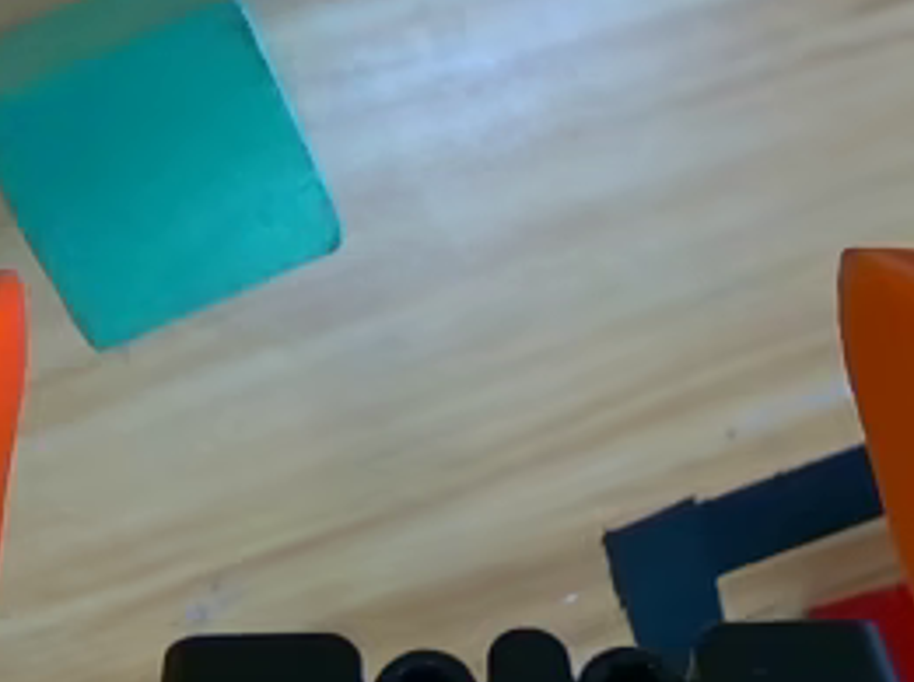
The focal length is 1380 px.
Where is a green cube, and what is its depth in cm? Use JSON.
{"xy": [155, 145], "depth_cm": 18.7}
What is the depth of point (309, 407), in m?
0.254
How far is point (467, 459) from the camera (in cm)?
26.4
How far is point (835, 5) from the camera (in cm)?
23.8
